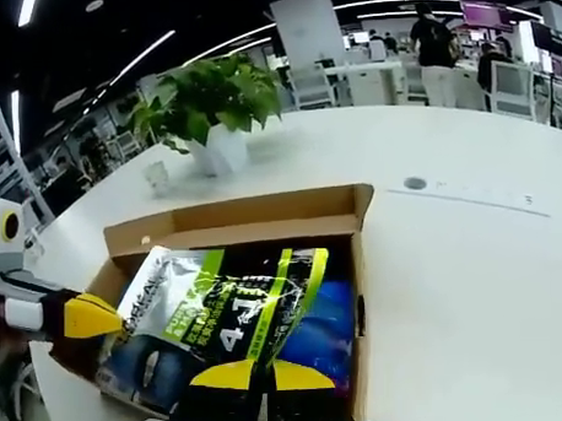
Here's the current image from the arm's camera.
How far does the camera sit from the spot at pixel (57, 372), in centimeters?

Roughly 22.3 cm

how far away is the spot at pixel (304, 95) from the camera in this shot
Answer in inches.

Roughly 120.1 in

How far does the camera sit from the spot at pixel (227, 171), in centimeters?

Roughly 64.3 cm

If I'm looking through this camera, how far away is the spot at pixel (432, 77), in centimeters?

Roughly 202.0 cm

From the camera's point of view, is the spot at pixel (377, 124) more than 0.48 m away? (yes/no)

Yes

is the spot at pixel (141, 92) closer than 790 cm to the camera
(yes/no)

Yes

